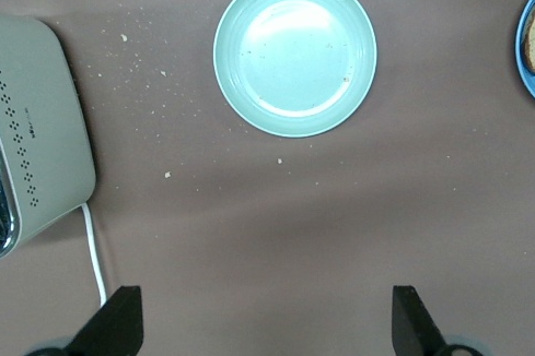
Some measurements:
sideways and vertical correction to aim the gripper at the toaster at (19, 168)?
Answer: left 0.256 m, up 0.008 m
how much further does the gripper need to advance to be level with the toaster at (19, 168)
Answer: 0.241 m
From where the fingers are now, what move reaches the blue plate at (295, 48)? Give all three directions.
Answer: right 0.010 m, up 0.137 m, forward 0.380 m
